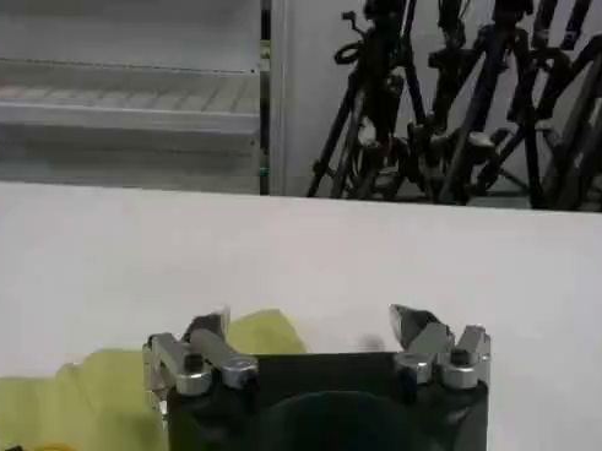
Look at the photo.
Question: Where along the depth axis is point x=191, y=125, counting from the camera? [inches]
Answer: ~31.2 inches

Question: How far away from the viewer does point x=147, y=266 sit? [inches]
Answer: ~11.1 inches

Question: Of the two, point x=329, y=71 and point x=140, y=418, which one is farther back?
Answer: point x=329, y=71

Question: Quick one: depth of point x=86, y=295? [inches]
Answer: ~10.0 inches

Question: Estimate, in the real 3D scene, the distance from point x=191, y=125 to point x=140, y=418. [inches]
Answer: ~26.9 inches

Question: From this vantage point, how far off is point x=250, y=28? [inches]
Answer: ~41.4 inches

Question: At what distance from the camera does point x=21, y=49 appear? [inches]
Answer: ~42.5 inches

